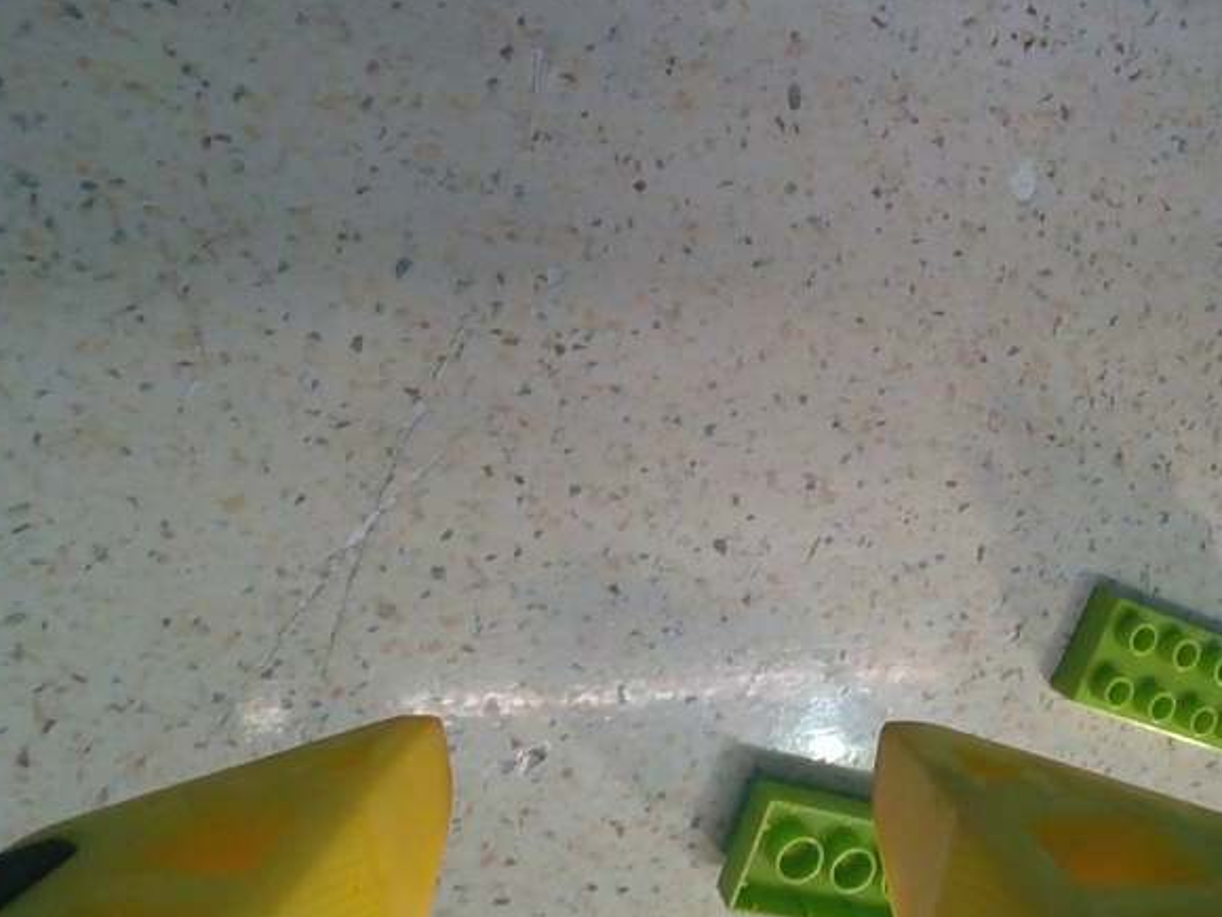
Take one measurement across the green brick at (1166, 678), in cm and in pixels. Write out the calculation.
Physical size ≈ 3.1 cm
Edges: (1147, 726), (1189, 624)
Size in pixels = sqrt((1189 - 1147)^2 + (726 - 624)^2) = 110 px
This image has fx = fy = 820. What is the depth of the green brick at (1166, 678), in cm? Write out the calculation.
Depth = focal length * physical size / size in pixels = 820 * 3.1 / 110 = 23.1 cm
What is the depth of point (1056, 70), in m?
0.198
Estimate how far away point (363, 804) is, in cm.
6.9
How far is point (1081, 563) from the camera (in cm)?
22.6
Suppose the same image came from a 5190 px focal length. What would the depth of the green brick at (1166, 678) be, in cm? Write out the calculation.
Depth = focal length * physical size / size in pixels = 5190 * 3.1 / 110 = 146.3 cm
